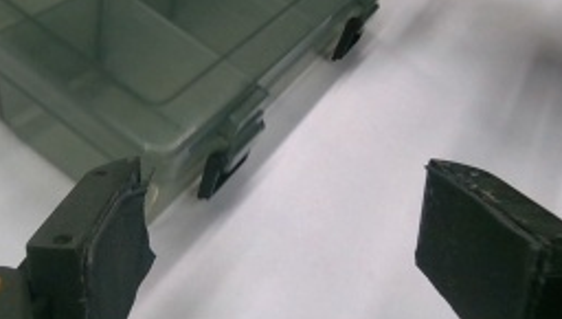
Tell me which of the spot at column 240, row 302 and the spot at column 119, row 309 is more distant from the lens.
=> spot at column 240, row 302
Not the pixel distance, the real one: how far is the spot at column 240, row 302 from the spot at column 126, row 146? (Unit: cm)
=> 6.5
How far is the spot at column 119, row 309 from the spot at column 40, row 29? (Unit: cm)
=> 10.6
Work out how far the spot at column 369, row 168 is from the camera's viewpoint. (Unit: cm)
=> 21.6
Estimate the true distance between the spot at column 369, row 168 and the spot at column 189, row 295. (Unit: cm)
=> 10.3
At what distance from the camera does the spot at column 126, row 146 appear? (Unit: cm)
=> 12.6
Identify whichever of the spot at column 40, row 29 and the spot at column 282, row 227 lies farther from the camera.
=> spot at column 282, row 227
